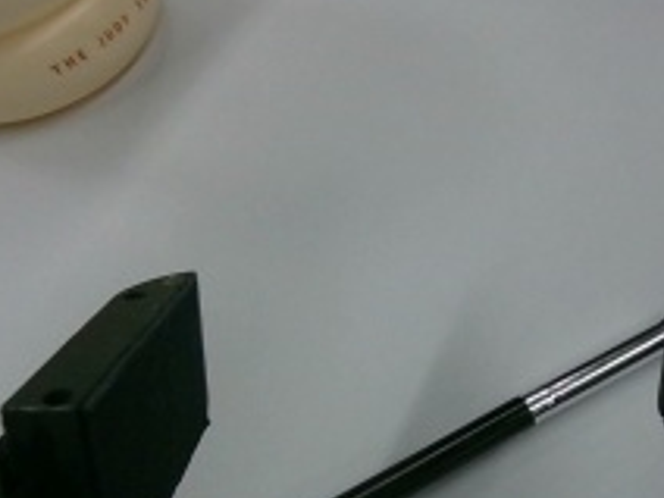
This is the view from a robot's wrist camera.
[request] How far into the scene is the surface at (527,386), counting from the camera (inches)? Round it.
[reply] Around 6 inches
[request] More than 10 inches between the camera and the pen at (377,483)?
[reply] No
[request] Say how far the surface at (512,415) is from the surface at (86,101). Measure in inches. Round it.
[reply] Around 7 inches
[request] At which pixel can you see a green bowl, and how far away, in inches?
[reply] I can't see the green bowl here.
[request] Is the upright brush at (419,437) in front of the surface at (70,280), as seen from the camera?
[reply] I don't see an upright brush.
